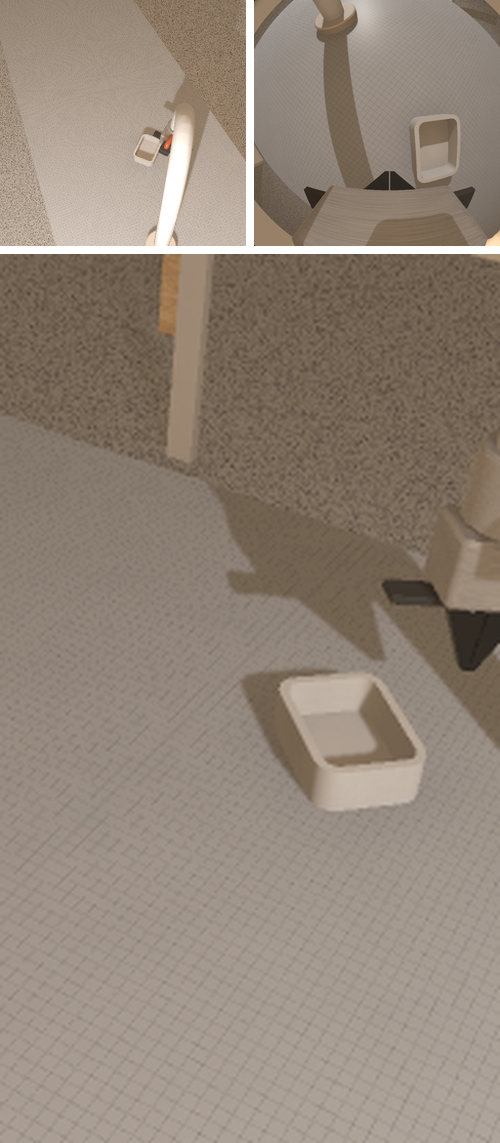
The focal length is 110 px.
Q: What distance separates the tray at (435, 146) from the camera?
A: 6.6 inches
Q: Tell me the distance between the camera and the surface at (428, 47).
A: 6.2 inches
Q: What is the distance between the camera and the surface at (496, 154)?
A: 6.4 inches
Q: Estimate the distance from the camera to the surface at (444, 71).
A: 6.3 inches
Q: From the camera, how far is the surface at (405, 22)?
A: 6.1 inches
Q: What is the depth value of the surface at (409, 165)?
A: 6.9 inches
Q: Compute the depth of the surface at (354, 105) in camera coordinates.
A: 6.8 inches
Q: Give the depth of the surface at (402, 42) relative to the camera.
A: 6.3 inches
